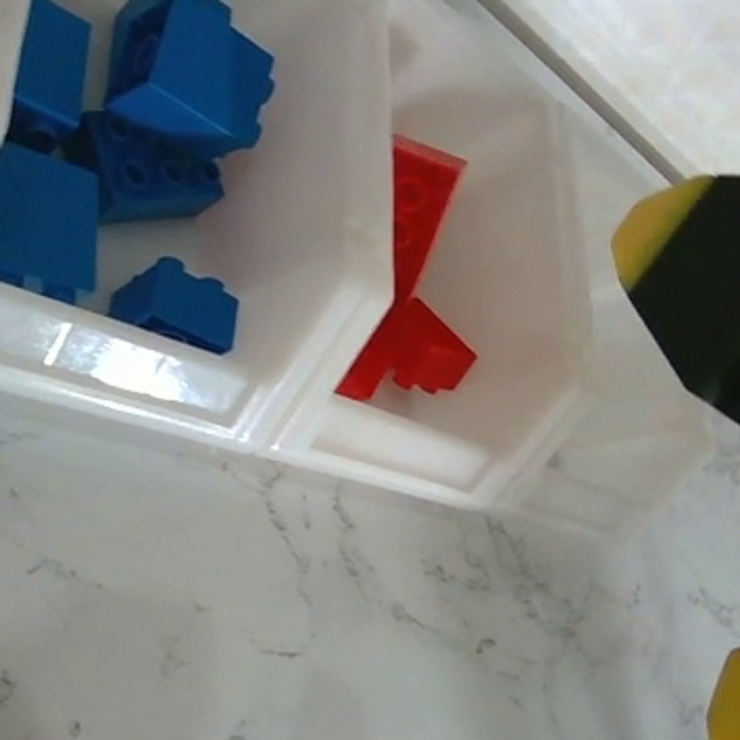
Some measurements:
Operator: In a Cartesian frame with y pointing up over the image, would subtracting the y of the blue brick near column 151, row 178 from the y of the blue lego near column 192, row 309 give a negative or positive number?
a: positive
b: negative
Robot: b
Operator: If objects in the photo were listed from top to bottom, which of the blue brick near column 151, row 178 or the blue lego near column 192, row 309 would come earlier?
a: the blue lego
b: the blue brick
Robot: b
